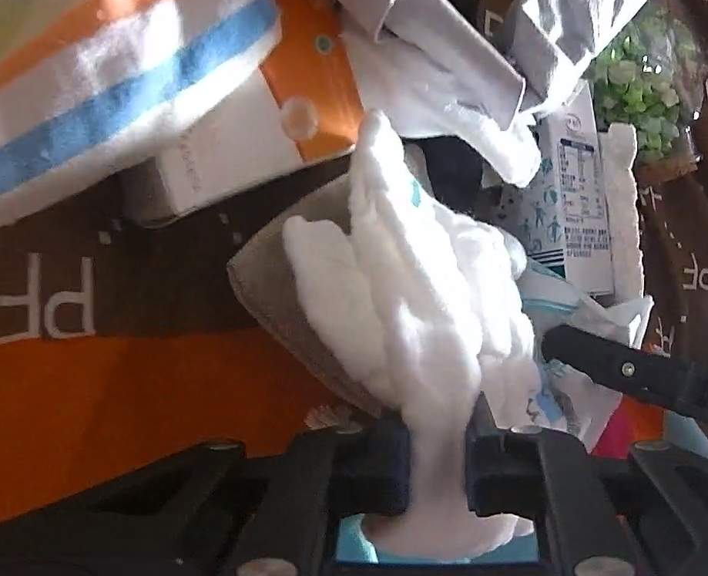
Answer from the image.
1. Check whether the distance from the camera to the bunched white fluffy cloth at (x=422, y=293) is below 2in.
no
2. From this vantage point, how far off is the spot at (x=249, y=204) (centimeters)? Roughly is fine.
~20cm
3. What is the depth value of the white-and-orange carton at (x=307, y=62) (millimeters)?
~174mm
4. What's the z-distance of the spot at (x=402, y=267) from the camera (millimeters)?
~128mm
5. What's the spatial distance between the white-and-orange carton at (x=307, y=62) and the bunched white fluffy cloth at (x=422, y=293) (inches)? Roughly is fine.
~4in
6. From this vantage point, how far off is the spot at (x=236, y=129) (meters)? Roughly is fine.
~0.16m
